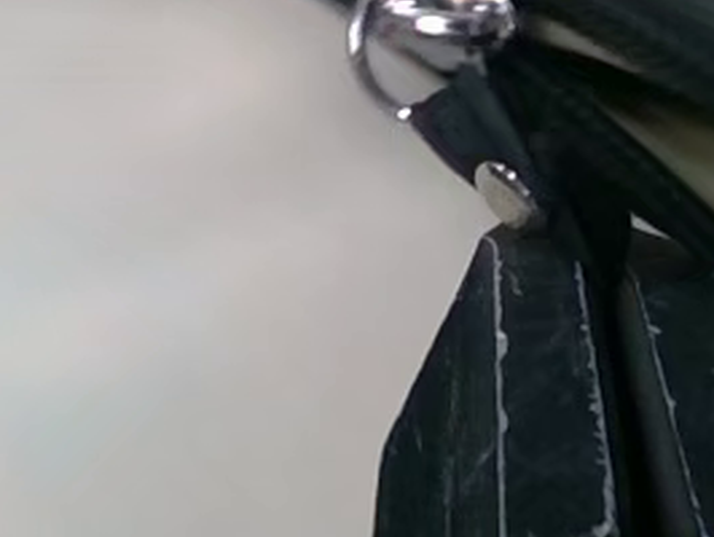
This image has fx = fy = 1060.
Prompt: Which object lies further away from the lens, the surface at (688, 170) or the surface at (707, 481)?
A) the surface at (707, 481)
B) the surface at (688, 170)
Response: B

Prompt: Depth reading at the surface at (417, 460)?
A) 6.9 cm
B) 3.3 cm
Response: A

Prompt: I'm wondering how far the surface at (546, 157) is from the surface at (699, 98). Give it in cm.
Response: 1.4 cm

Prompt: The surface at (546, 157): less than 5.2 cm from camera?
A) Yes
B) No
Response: B

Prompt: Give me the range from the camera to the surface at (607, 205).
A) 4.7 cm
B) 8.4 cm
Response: B

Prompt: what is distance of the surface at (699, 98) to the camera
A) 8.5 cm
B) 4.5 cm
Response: A

